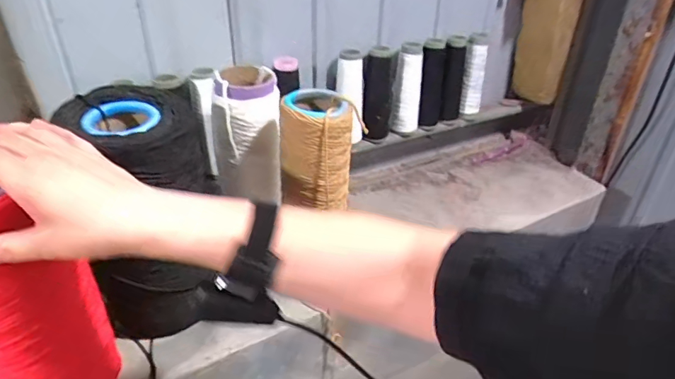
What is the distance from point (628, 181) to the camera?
1135mm

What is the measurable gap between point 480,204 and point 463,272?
0.604 metres

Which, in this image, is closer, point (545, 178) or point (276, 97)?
point (276, 97)

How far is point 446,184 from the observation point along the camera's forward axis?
3.098ft

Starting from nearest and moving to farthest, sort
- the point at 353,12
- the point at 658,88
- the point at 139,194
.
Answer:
the point at 139,194
the point at 658,88
the point at 353,12

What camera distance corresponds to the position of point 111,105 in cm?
49.2

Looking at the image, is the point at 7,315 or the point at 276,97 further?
the point at 276,97

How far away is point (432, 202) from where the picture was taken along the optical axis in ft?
2.890

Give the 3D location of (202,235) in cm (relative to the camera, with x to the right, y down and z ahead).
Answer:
(-9.7, 3.3, 32.7)

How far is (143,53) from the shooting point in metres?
0.616

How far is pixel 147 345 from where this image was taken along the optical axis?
0.584m

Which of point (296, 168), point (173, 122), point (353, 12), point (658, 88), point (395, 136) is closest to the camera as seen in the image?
point (173, 122)

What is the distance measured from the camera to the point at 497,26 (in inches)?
37.50

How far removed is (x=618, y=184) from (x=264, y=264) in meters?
1.112

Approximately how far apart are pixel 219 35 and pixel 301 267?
460 mm

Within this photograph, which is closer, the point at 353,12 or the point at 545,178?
the point at 545,178

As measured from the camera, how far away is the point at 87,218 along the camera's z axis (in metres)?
0.302

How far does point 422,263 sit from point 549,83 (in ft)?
2.692

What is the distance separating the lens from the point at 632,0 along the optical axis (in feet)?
2.786

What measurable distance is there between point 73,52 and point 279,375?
20.53 inches

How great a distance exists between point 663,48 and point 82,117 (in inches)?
42.53

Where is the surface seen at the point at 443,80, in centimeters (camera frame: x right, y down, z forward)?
(21.1, -21.6, 90.3)

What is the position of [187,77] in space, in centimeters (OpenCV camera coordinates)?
(-21.4, -16.0, 65.1)
